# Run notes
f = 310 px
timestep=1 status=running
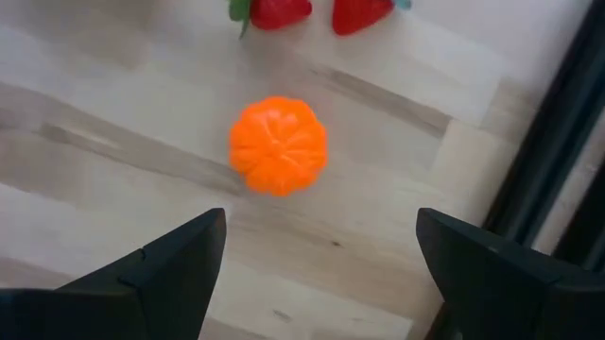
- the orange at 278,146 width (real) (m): 0.048
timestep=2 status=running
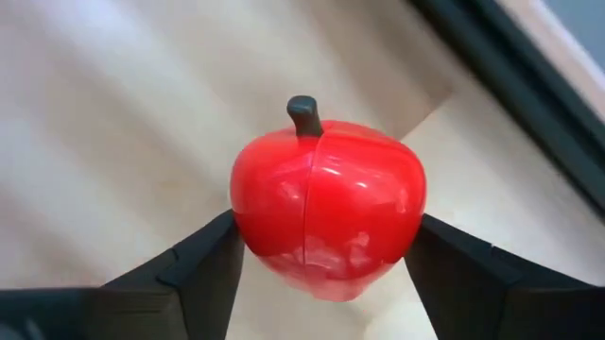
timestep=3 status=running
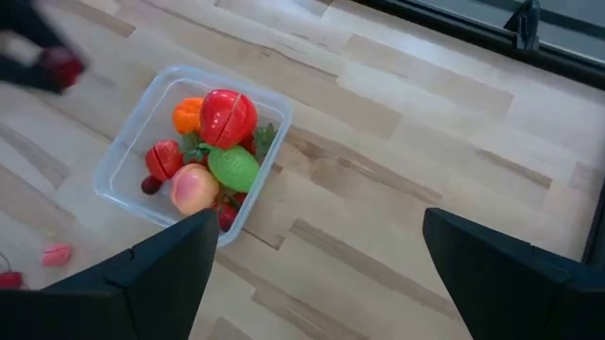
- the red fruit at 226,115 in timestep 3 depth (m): 0.308
